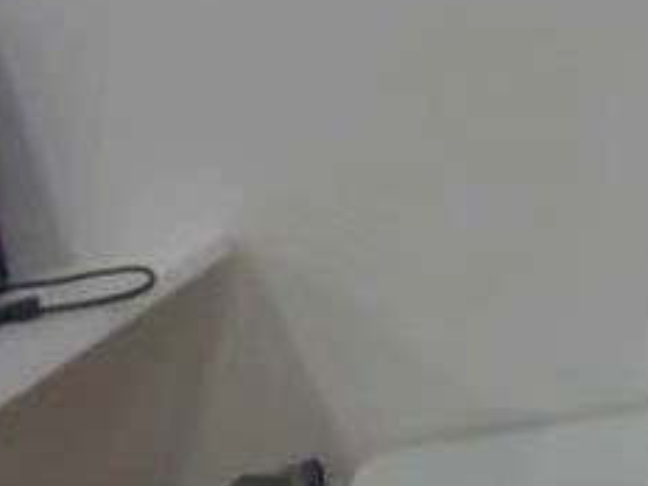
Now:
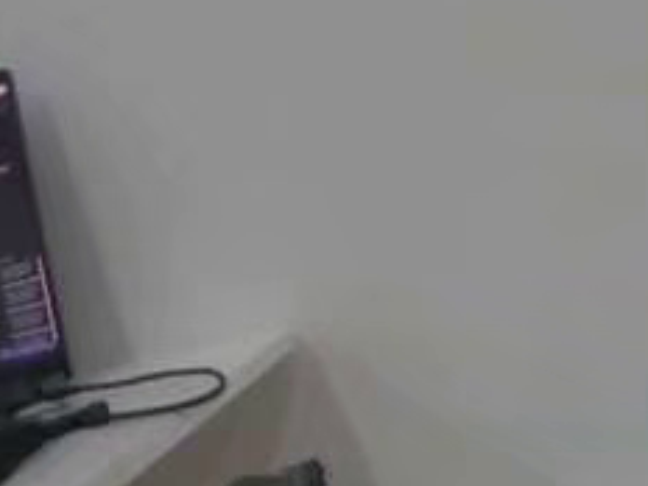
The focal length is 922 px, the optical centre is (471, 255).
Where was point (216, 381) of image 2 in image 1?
[146, 277]
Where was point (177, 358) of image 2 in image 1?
[109, 258]
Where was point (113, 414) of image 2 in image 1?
[44, 308]
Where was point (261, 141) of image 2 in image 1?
[196, 43]
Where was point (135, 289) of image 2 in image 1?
[71, 191]
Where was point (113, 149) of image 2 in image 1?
[46, 49]
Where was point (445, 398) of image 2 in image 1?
[379, 302]
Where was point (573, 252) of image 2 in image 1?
[506, 160]
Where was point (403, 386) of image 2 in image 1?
[338, 290]
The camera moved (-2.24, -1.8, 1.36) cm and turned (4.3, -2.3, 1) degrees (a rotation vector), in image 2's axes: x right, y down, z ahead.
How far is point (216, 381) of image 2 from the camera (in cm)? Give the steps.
Match in image 1: (146, 277)
Lens distortion: small
Without the rotation = (146, 277) rotated by (-4.3, 2.3, -1) degrees = (187, 351)
Disparity in y = 351 - 381 = -30 px
Pixels from centre = 351 - 255 = 96 px
Depth = (focal length × move down - pixels from centre × move ahead) / disparity = (922 × (-1.8) - 96 × 1.36) / (-30) = (-1659.6 - 130.56) / (-30) = -1790.16 / (-30) = 59.7 cm
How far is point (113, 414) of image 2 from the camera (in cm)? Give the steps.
Match in image 1: (44, 308)
Lens distortion: small
Without the rotation = (44, 308) rotated by (-4.3, 2.3, -1) degrees = (87, 383)
Disparity in y = 383 - 414 = -31 px
Pixels from centre = 383 - 255 = 128 px
Depth = (focal length × move down - pixels from centre × move ahead) / disparity = (922 × (-1.8) - 128 × 1.36) / (-31) = (-1659.6 - 174.08) / (-31) = -1833.68 / (-31) = 59.2 cm
